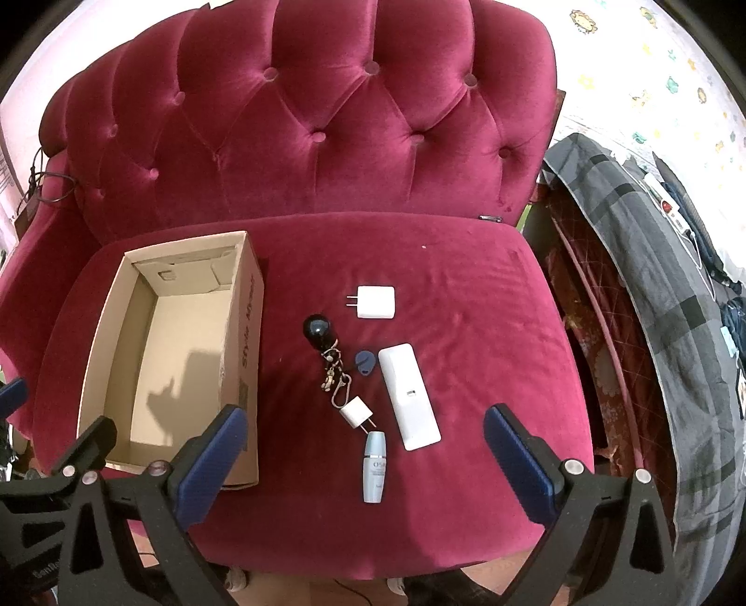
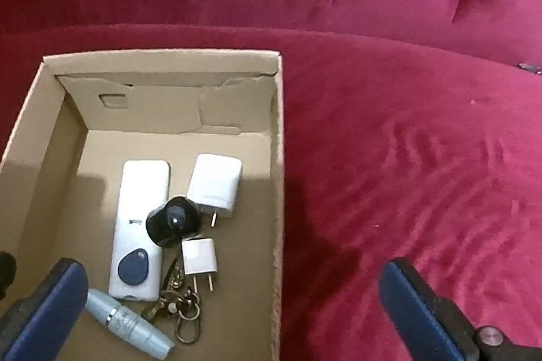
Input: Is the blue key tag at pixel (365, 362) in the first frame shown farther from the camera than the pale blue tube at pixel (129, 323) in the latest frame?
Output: Yes.
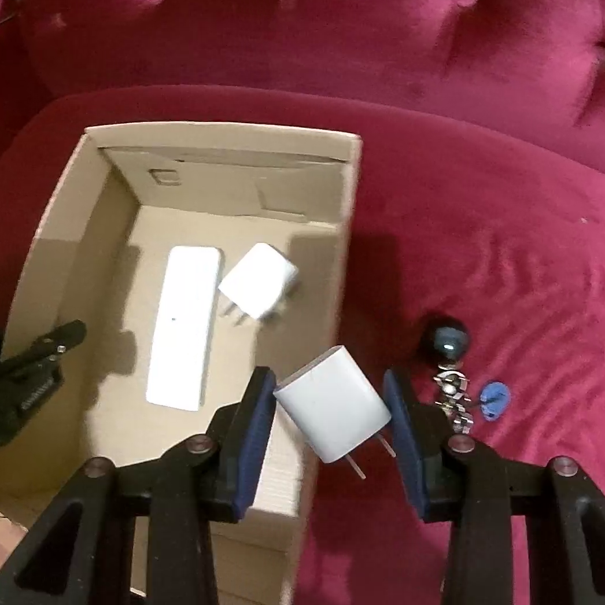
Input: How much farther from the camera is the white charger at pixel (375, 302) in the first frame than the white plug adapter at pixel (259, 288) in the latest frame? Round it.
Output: 5 in.
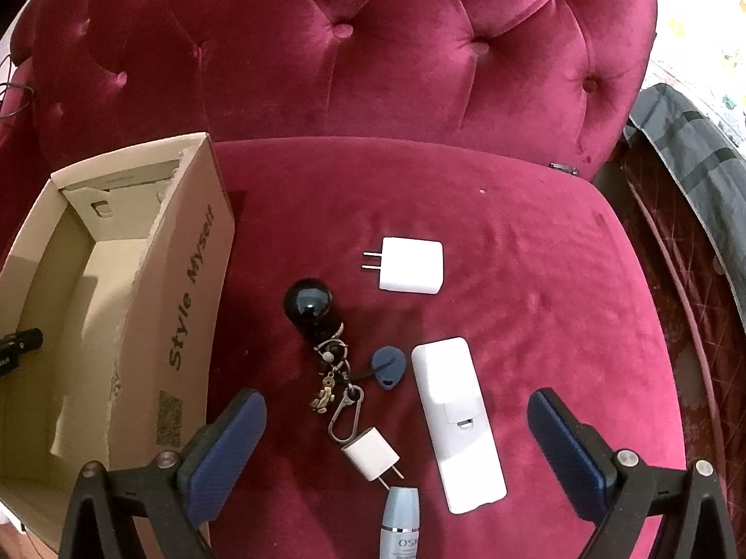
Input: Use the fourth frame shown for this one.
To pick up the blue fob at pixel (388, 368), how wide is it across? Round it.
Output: 1 in.
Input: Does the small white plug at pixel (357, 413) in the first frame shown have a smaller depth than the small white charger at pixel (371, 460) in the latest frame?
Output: No.
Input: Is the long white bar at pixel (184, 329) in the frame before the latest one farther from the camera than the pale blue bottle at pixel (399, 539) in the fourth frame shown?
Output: Yes.
